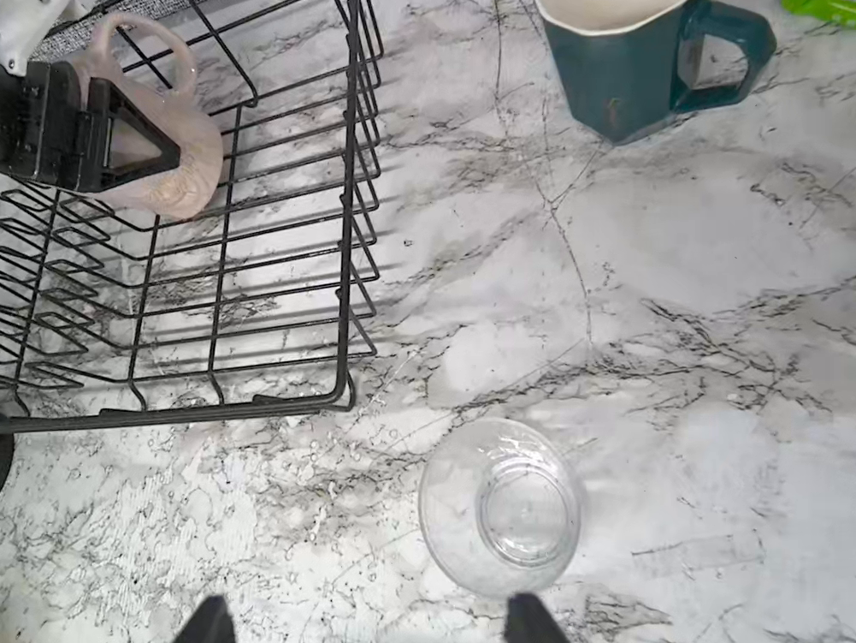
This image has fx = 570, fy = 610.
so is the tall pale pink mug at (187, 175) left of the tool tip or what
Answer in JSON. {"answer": true}
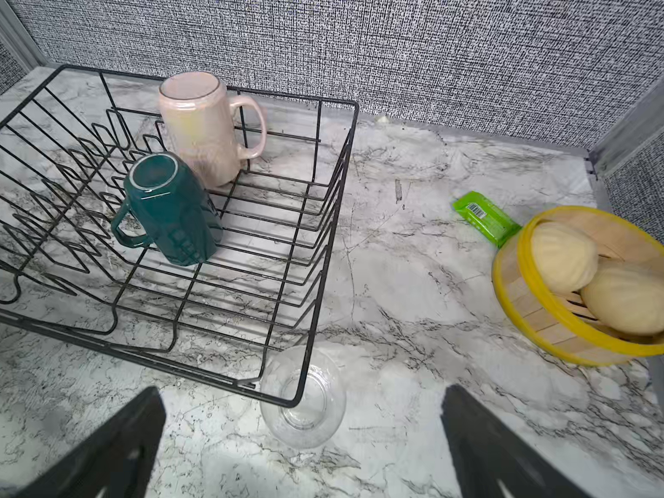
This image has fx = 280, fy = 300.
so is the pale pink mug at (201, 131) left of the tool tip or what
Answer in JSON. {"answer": true}
